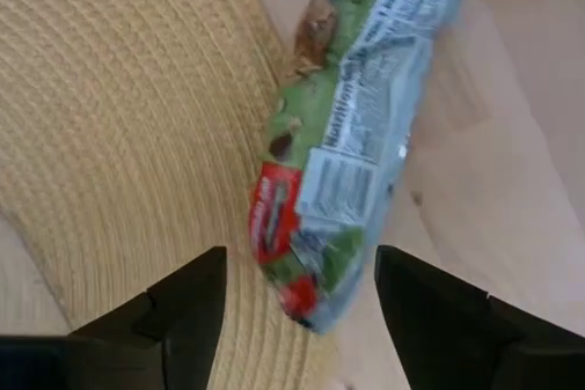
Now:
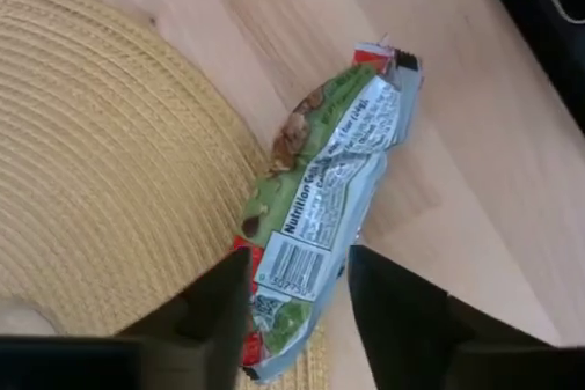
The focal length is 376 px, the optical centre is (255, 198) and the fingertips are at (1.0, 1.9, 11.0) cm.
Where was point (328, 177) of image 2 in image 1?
[369, 73]
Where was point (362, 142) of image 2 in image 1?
[410, 20]
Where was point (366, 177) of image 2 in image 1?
[409, 72]
